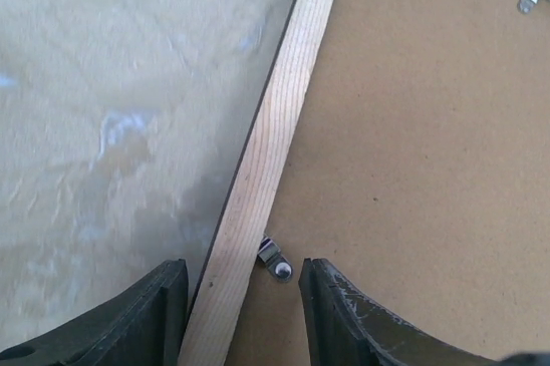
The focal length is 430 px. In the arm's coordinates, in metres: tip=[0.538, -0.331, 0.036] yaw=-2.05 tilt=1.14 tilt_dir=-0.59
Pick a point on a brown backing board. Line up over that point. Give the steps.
Brown backing board: at (485, 185)
Going straight down, the gripper lands at: (246, 271)
Error right in the picture ~ 0.112 m
Error up in the picture ~ 0.043 m
Picture right, in the arm's axes = (cos(yaw), sin(yaw)) = (cos(-2.05), sin(-2.05)) = (-0.461, -0.887)
Picture up, in the arm's axes = (-sin(yaw), cos(yaw)) = (0.887, -0.461)
Move = error right * picture right + error up * picture up = 0.112 * (-0.461, -0.887) + 0.043 * (0.887, -0.461) = (-0.013, -0.119) m
Goal = tip + move = (0.538, -0.331) + (-0.013, -0.119) = (0.525, -0.450) m
Length of the move = sqrt((-0.013)**2 + (-0.119)**2) = 0.120 m
Already lined up (within 0.02 m)? 0.120 >= 0.02, so no
